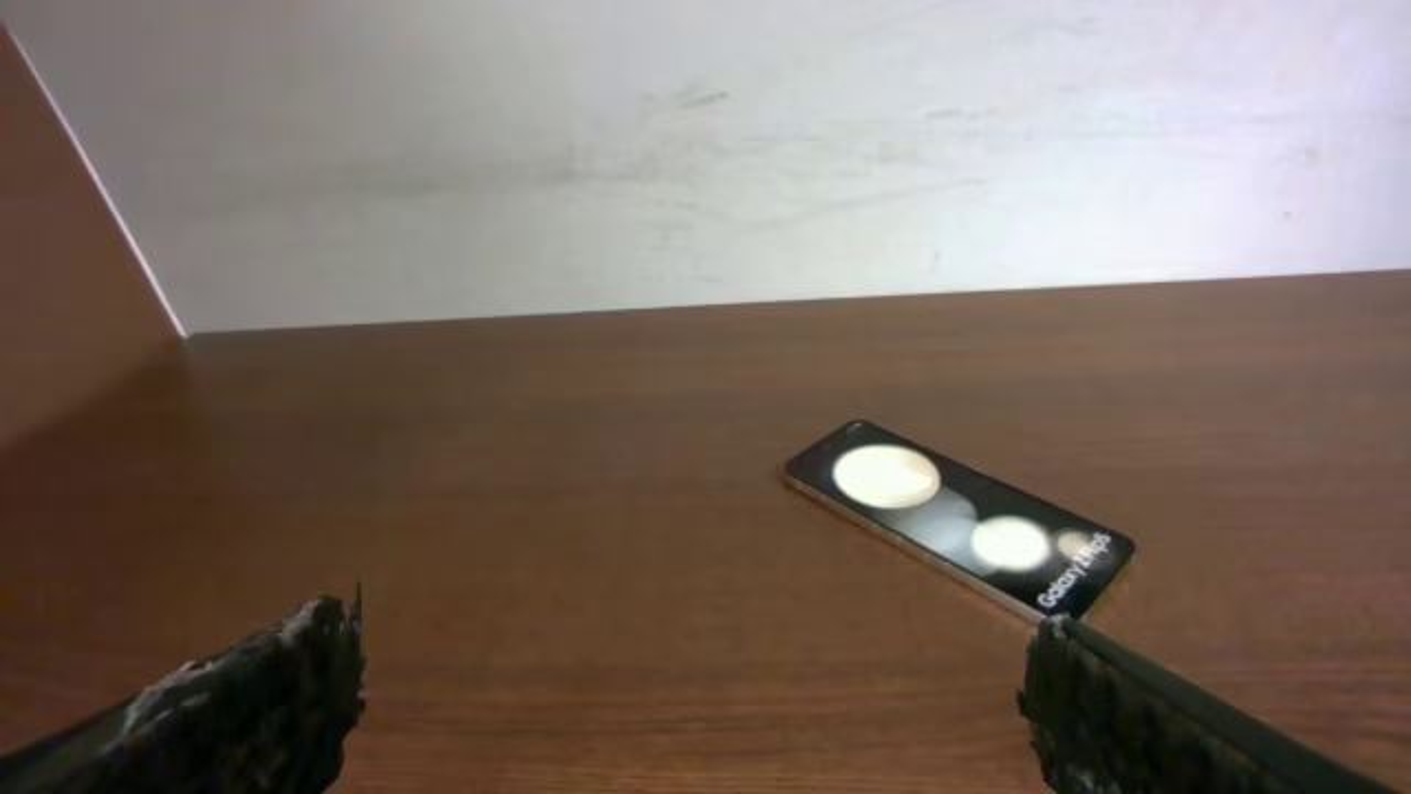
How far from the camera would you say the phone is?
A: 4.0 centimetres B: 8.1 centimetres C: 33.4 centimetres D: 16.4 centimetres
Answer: C
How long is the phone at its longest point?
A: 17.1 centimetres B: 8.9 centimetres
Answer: A
